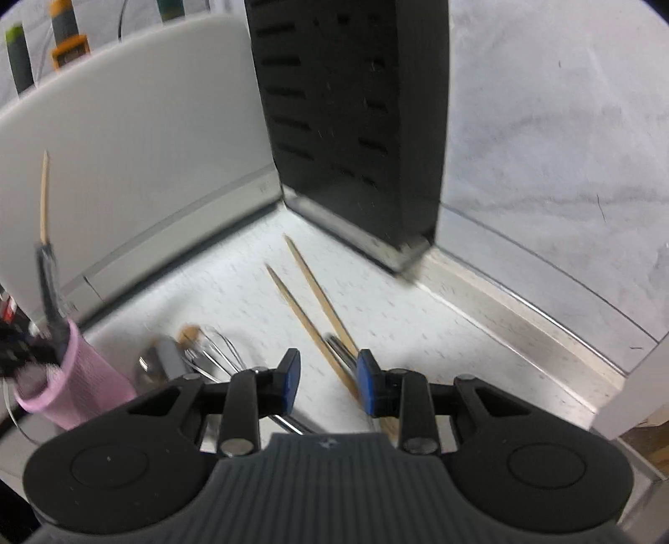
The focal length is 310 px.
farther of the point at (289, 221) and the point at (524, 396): the point at (289, 221)
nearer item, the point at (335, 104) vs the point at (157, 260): the point at (335, 104)
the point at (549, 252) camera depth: 18 centimeters
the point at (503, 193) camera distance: 19 centimeters
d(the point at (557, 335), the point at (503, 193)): 12 centimeters
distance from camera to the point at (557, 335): 19 centimeters
